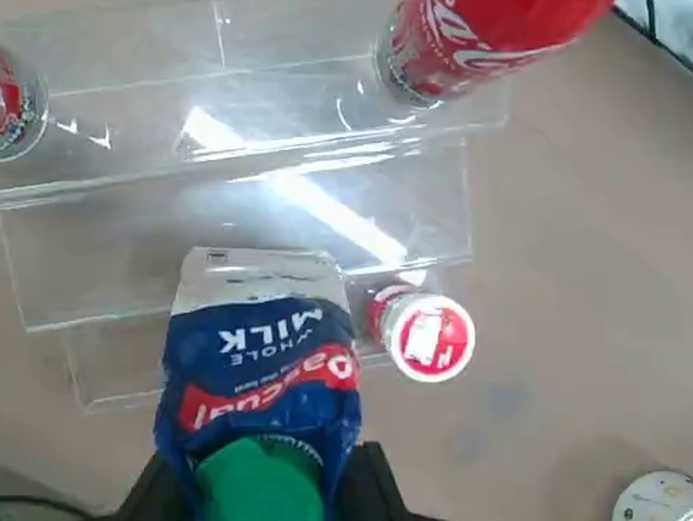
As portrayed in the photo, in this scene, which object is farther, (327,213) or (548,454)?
(548,454)

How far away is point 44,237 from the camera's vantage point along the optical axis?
31.9 centimetres

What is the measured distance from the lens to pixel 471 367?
18.86 inches

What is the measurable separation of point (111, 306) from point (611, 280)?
0.407 m

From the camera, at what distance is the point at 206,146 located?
0.273m

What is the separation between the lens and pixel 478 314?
1.555ft

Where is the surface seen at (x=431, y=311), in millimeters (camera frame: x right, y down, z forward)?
(52, 32, 346)

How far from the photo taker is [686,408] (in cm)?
52.2

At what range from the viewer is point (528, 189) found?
468 mm

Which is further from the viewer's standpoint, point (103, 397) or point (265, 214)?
point (103, 397)

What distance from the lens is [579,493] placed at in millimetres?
515

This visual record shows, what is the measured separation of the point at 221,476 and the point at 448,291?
1.213 ft

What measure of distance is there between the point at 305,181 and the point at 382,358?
0.184m

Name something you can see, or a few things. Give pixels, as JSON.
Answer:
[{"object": "clear display stand", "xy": [234, 220]}]

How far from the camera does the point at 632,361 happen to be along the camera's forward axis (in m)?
0.506

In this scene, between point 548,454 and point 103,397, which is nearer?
point 103,397

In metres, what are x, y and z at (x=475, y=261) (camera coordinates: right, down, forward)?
(0.106, 0.002, 0.467)

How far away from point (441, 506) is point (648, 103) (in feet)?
1.265
